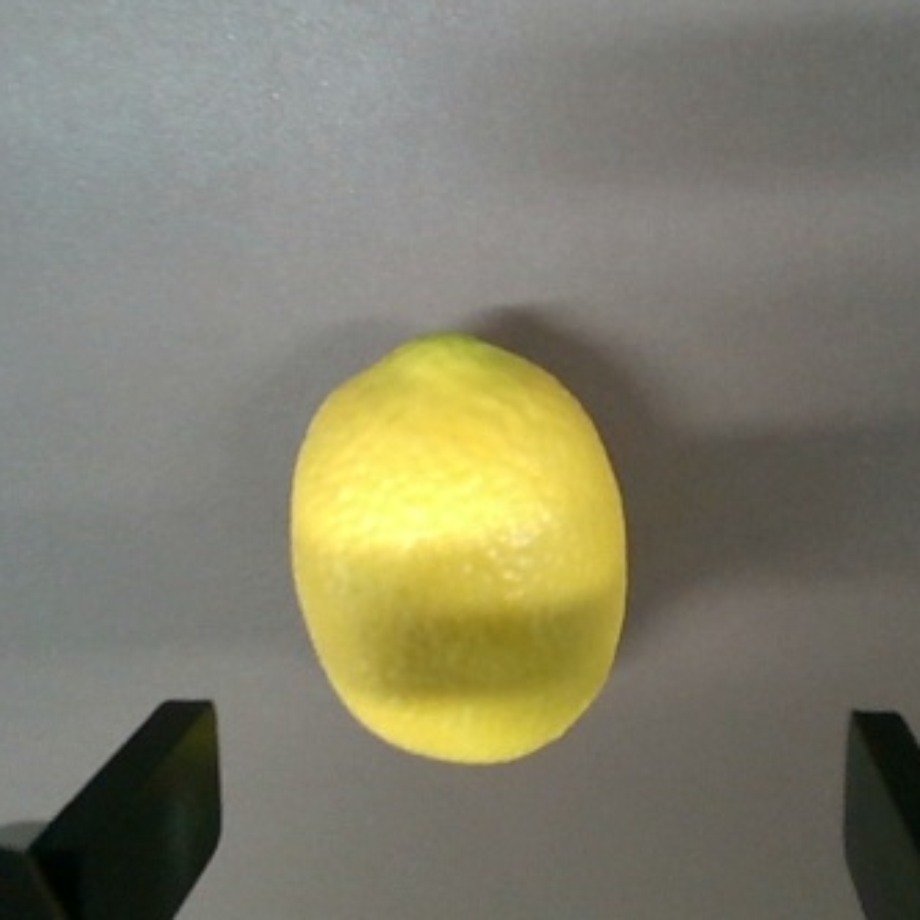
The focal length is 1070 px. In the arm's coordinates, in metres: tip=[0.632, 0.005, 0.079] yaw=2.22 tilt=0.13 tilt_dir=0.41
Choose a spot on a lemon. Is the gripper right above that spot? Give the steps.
Lemon: at (461, 560)
Where the gripper would land: (548, 666)
Offset right in the picture ~ -0.014 m
Offset up in the picture ~ 0.022 m
Picture right, in the arm's axes = (cos(yaw), sin(yaw)) = (cos(2.22), sin(2.22)) = (-0.605, 0.797)
Picture up, in the arm's axes = (-sin(yaw), cos(yaw)) = (-0.797, -0.605)
Move = offset right * picture right + offset up * picture up = -0.014 * (-0.605, 0.797) + 0.022 * (-0.797, -0.605) = (-0.009, -0.024) m
Target = tip + move = (0.632, 0.005) + (-0.009, -0.024) = (0.623, -0.019) m
Length of the move = sqrt((-0.009)**2 + (-0.024)**2) = 0.026 m
Lined up (within 0.02 m)? 0.026 >= 0.02, so no
